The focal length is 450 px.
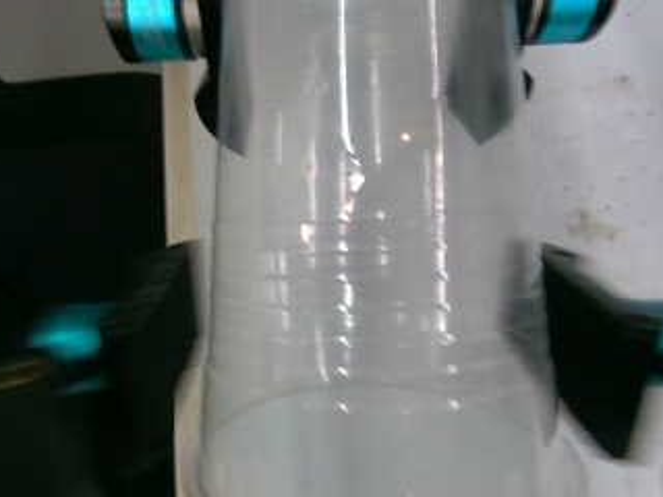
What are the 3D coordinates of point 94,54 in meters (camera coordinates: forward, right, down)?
(0.992, -0.542, -0.443)

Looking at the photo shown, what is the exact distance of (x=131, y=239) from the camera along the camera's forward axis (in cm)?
37.6

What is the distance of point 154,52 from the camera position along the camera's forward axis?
0.238 ft

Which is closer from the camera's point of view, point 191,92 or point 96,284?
point 191,92

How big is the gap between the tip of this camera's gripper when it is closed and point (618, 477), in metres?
0.150

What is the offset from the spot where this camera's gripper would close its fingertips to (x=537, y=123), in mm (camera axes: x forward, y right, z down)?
(104, 94, -65)

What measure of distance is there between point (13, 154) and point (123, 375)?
0.435m

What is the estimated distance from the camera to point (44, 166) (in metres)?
0.392

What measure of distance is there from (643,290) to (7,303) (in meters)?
0.421

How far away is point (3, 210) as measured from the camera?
14.47 inches

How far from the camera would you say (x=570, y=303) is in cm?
7.9

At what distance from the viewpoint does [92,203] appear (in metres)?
0.383

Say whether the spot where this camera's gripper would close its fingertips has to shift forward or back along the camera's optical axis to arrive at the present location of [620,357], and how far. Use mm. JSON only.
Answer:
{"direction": "back", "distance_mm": 43}

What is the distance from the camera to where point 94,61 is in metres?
0.988

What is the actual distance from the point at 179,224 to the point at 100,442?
149 mm

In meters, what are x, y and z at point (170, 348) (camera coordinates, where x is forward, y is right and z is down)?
(0.081, -0.029, 0.018)

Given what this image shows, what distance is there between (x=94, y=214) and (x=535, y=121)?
34.5cm

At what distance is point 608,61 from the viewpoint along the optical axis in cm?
22.4

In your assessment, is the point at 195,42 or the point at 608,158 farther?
the point at 608,158

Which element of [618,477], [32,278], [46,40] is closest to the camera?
[618,477]

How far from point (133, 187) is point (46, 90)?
0.604ft

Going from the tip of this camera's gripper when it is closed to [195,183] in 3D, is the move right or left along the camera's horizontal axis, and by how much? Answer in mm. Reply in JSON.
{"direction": "left", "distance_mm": 67}

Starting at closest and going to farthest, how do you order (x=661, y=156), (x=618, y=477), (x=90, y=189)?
1. (x=618, y=477)
2. (x=661, y=156)
3. (x=90, y=189)

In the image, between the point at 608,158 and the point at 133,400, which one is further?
the point at 608,158

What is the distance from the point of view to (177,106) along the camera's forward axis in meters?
0.221

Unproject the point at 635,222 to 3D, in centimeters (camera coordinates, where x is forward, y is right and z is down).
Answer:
(20.3, 13.2, -1.1)

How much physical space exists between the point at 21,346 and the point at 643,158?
0.244 metres
